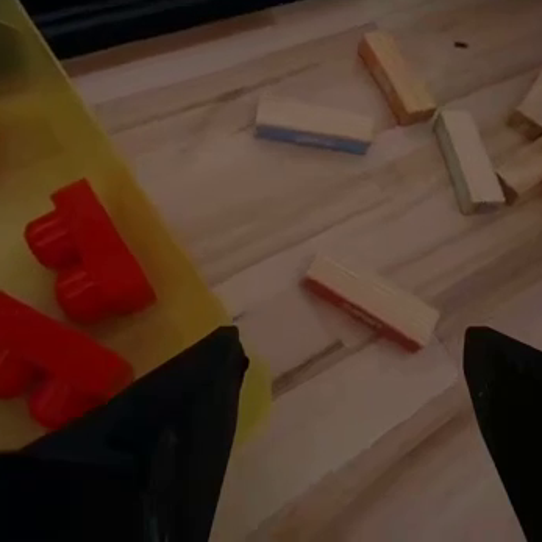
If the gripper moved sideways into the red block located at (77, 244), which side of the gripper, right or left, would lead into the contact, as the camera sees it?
Left.

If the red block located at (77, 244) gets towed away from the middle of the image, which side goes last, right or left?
Right.

